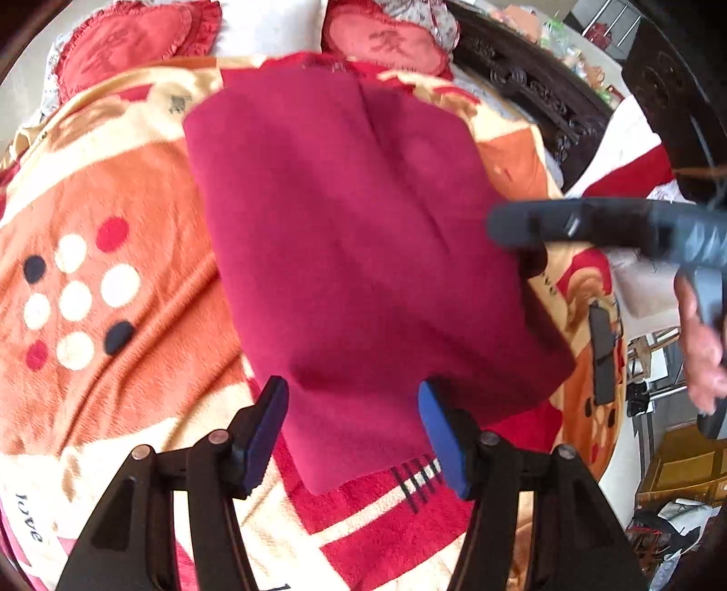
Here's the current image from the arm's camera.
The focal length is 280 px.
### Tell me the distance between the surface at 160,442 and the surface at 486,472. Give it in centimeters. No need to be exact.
19 centimeters

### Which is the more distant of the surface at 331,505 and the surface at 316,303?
The surface at 331,505

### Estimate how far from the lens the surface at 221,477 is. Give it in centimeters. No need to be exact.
6 centimeters

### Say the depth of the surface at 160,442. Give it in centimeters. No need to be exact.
14 centimeters

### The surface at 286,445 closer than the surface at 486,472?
Nope

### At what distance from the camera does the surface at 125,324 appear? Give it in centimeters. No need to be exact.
15 centimeters

